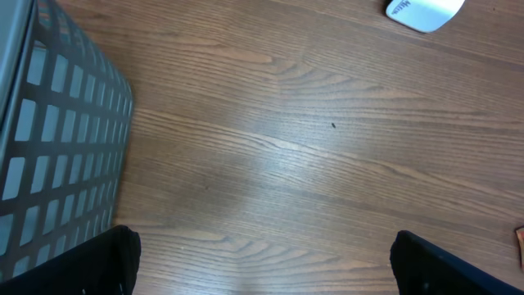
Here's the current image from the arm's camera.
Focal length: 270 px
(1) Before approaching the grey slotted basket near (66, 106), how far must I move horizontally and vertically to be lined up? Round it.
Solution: About 6 inches to the left and 0 inches up.
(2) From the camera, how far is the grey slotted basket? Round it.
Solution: I'd say 8 inches.
